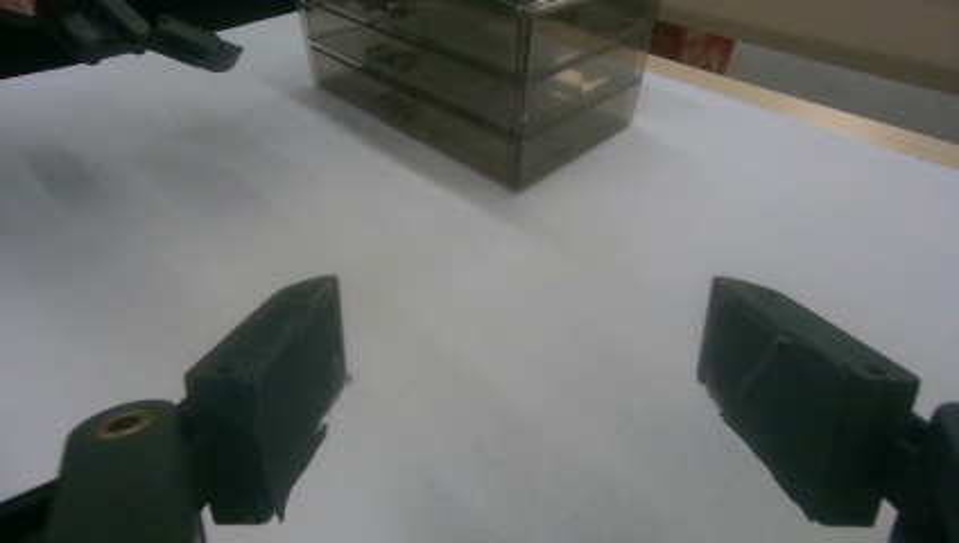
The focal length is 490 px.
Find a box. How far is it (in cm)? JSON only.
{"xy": [487, 80], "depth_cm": 27.8}
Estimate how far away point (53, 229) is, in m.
0.280
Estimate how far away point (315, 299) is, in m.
0.083
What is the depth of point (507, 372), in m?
0.213
